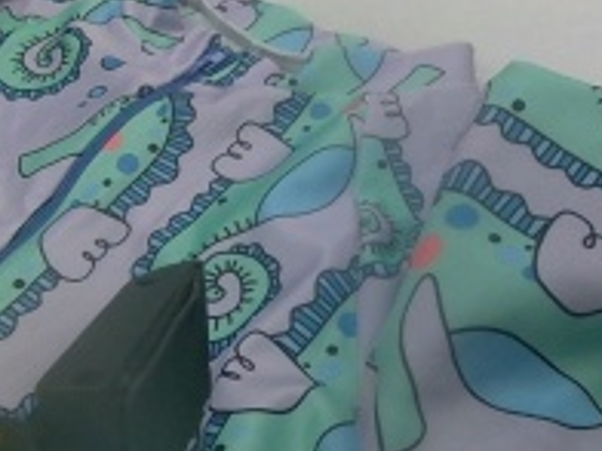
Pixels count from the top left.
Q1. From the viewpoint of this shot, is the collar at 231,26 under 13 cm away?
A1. nope

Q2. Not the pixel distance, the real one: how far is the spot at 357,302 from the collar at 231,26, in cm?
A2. Around 12.4 cm, point to point.

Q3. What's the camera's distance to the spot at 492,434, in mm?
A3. The spot at 492,434 sits about 124 mm away.

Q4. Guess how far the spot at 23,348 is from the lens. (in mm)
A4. The depth is 170 mm.

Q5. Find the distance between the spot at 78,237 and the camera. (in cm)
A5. The spot at 78,237 sits about 18.9 cm away.

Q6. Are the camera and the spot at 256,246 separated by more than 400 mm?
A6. nope

